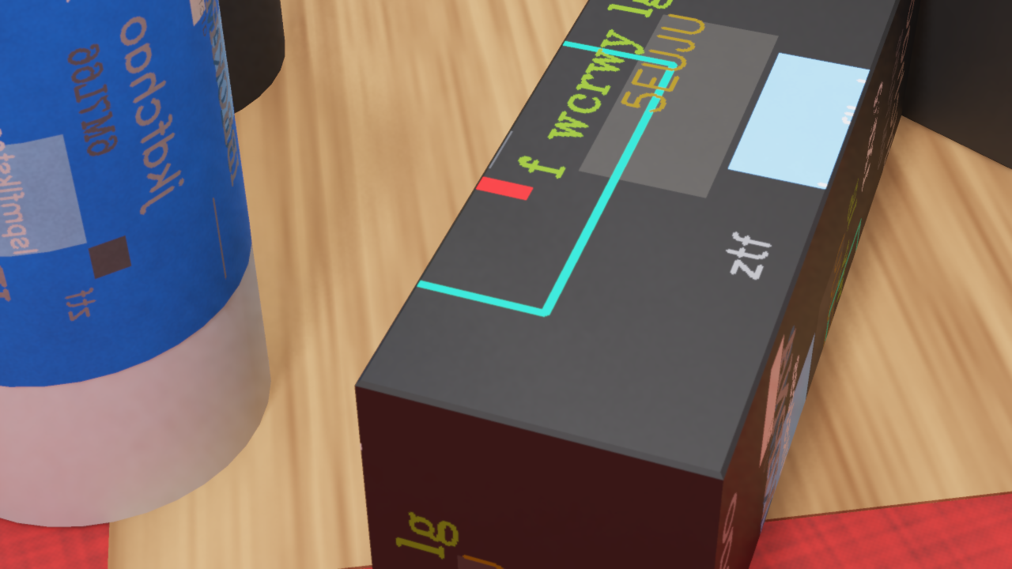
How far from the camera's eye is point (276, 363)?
394mm

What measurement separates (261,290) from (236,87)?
0.07 metres

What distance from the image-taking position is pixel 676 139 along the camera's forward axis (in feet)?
1.14

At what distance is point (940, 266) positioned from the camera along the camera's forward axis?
0.42m

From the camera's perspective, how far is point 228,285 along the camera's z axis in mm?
349

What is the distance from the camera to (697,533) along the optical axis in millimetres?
291

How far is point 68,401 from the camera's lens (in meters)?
0.34

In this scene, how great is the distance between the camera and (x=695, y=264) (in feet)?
1.05

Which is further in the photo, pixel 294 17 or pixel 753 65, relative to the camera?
pixel 294 17

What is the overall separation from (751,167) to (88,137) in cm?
12.4

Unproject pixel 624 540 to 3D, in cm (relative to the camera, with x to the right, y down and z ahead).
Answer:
(2.0, 4.3, 29.9)

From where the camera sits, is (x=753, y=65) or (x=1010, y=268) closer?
(x=753, y=65)

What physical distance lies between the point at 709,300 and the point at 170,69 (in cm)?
10.2

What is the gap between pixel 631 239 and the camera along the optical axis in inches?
12.77

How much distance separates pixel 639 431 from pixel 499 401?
0.94 inches

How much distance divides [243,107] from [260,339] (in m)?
0.11

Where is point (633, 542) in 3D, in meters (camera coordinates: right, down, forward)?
(0.021, 0.043, 0.299)

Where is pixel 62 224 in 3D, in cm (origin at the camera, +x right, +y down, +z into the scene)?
(-7.7, -1.0, 31.0)

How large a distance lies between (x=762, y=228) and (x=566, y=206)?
0.04 metres

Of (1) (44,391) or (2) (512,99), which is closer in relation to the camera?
(1) (44,391)

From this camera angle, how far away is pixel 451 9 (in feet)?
1.64

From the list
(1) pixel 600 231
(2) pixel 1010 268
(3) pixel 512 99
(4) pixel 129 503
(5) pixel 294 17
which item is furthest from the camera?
(5) pixel 294 17

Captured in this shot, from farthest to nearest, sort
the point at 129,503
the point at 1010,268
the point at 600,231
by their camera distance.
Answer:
the point at 1010,268 > the point at 129,503 > the point at 600,231
